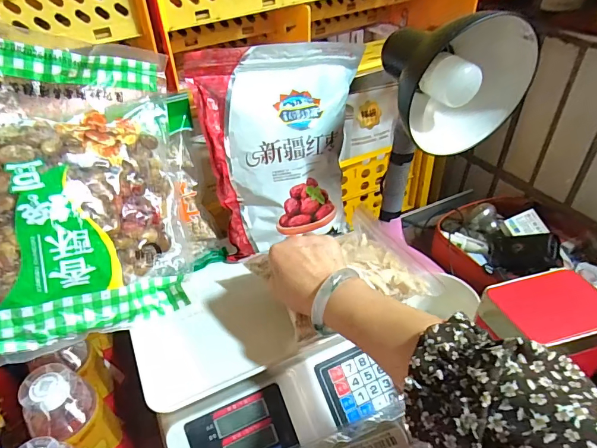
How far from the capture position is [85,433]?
1.131 feet

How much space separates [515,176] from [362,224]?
331 millimetres

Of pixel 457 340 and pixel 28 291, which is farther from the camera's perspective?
pixel 457 340

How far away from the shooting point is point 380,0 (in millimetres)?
644

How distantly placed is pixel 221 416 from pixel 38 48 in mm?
369

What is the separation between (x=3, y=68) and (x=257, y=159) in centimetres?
27.6

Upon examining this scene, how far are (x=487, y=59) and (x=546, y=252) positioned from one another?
259mm

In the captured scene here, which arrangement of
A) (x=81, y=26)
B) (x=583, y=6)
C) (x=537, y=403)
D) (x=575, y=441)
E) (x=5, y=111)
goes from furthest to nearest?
(x=583, y=6)
(x=81, y=26)
(x=5, y=111)
(x=537, y=403)
(x=575, y=441)

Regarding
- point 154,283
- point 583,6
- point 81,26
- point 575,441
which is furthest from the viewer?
point 583,6

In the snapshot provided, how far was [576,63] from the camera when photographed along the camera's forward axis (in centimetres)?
56.9

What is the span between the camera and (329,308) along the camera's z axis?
0.356m

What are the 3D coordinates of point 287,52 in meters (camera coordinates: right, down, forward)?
(-0.014, -0.206, 0.481)

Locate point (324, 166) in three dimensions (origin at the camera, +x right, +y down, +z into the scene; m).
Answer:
(0.031, -0.075, 0.525)

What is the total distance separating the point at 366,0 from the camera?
24.83 inches

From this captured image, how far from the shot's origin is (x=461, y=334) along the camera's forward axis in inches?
11.29

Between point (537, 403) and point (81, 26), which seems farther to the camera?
point (81, 26)

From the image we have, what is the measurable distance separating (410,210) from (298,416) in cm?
48.2

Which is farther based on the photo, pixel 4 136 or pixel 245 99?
pixel 245 99

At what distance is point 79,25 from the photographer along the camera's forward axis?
0.392 metres

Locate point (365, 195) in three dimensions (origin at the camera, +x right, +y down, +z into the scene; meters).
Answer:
(0.123, -0.054, 0.764)

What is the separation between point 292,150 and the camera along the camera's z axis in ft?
1.608

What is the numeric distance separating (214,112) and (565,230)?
21.99 inches

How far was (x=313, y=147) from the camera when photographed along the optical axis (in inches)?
19.68
